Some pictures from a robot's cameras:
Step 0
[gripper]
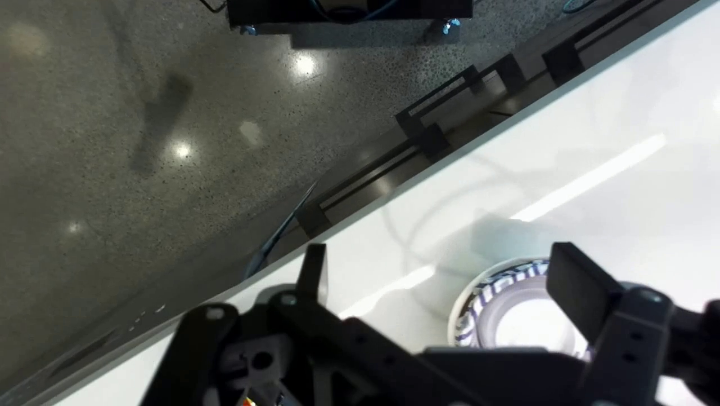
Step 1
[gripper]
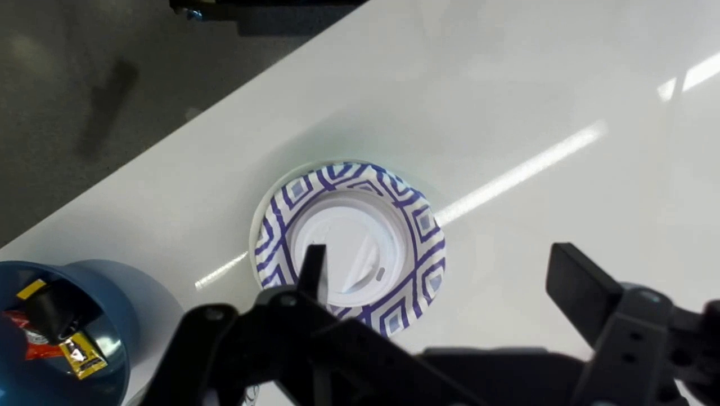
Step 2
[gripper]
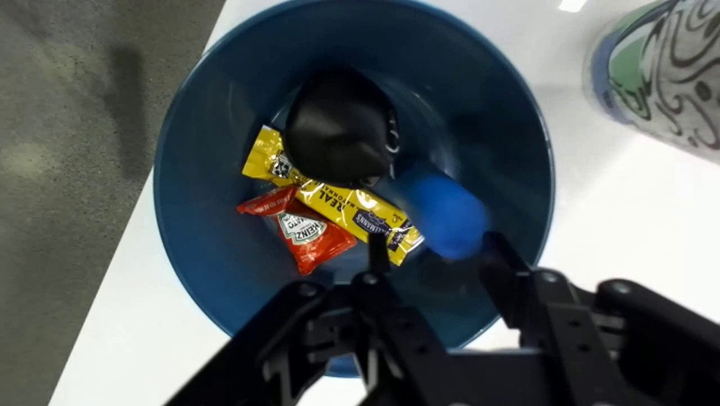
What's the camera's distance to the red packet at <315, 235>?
About 0.24 metres.
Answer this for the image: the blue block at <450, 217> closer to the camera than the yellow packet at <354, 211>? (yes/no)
Yes.
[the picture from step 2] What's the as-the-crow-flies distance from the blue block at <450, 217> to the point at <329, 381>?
About 0.19 metres.
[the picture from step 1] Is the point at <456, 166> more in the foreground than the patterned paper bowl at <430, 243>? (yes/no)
No.
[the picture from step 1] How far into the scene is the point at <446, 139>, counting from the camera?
About 0.38 metres.
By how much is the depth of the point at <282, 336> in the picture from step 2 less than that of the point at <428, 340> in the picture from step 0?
0.36 metres.
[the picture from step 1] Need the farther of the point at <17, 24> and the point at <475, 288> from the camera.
The point at <17, 24>.
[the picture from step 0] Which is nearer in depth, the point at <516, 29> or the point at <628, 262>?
The point at <628, 262>.
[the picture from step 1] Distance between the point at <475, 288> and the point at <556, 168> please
About 0.14 metres.
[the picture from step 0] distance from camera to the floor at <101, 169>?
About 1.36 metres.
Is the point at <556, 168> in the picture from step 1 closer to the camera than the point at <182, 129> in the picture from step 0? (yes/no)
Yes.
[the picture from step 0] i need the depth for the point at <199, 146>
About 1.31 metres.
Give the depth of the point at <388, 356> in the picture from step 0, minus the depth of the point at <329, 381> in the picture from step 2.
-0.21 metres.
